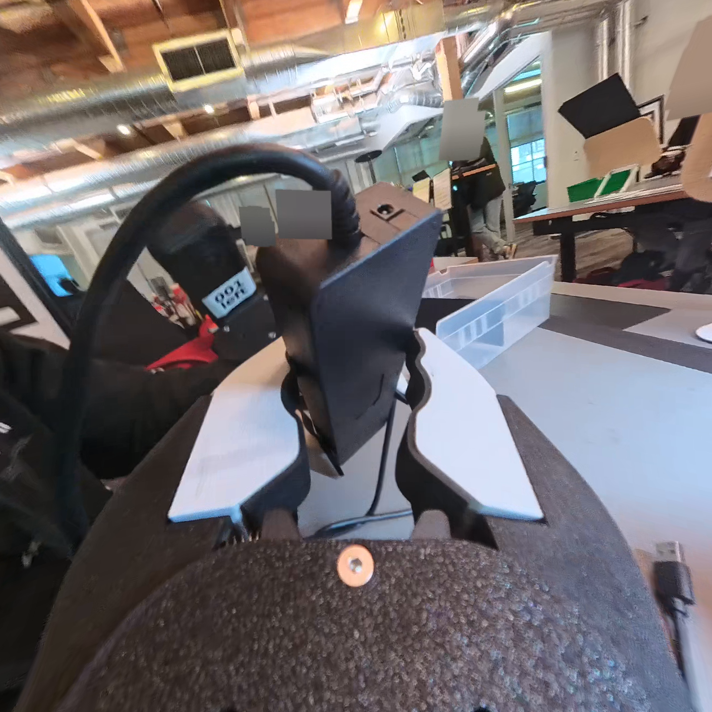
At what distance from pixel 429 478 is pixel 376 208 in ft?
0.23

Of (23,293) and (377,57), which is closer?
(23,293)

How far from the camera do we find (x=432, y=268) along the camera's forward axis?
0.94 meters

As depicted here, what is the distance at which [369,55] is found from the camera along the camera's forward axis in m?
3.22

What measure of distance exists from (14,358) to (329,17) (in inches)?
195.03

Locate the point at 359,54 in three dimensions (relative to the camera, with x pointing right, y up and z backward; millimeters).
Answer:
(33, 3200, -3173)

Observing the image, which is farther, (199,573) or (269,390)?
(269,390)

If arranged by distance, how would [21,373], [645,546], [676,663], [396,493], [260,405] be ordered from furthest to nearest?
[21,373], [396,493], [645,546], [676,663], [260,405]

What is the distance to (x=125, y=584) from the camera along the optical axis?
0.166ft

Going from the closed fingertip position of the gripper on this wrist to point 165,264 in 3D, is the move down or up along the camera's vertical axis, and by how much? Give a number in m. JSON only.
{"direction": "up", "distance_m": 0.042}

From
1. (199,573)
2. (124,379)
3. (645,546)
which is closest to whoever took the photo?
(199,573)

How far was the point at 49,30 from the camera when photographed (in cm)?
267.7

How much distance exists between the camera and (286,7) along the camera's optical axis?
3.30 metres

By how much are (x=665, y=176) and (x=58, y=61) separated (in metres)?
5.23

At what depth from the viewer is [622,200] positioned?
4.716 feet

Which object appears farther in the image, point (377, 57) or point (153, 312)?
point (377, 57)

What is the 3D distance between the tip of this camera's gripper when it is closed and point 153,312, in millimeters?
1335

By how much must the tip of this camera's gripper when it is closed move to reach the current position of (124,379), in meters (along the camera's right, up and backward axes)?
(-0.286, -0.038, -0.226)

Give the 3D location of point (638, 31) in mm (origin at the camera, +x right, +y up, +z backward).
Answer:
(3236, 3716, -3423)

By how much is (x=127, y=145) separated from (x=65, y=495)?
6.23 m

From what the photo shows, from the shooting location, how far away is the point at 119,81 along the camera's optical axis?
2683mm

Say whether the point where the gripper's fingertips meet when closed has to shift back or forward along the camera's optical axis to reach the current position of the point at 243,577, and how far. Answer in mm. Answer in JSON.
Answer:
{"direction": "back", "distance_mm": 96}

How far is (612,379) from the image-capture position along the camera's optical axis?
0.32 m

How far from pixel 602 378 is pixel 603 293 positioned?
0.30 metres

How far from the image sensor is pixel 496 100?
15.865 ft

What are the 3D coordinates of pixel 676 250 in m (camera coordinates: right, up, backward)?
(1.805, 0.594, -1.682)

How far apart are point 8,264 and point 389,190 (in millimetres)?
773
